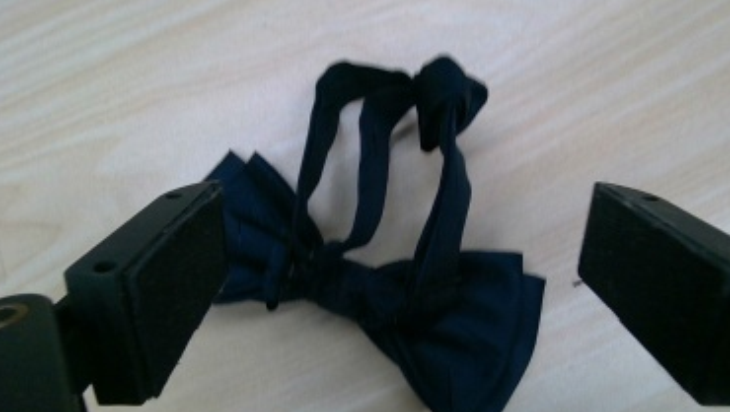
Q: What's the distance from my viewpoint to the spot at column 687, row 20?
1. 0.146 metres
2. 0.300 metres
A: 1.
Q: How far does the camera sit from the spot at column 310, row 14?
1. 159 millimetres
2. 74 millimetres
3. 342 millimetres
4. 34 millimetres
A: 1.
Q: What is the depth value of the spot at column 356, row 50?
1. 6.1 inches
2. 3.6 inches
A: 1.
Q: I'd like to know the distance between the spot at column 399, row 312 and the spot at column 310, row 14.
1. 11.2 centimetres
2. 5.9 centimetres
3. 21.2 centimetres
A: 1.
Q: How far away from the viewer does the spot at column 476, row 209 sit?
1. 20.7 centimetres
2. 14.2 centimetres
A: 2.
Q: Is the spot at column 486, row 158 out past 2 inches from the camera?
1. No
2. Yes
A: 2.
